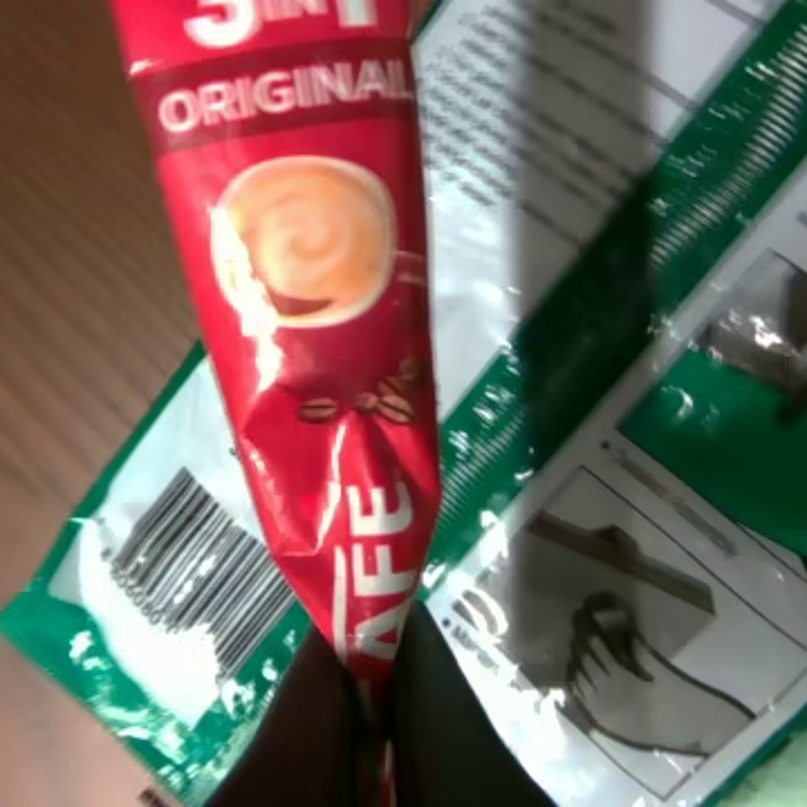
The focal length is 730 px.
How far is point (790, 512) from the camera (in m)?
0.12
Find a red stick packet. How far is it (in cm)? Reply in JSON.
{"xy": [270, 79], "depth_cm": 6.4}
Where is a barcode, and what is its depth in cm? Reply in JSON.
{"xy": [191, 568], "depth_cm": 15.3}
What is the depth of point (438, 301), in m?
0.14
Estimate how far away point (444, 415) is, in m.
0.14
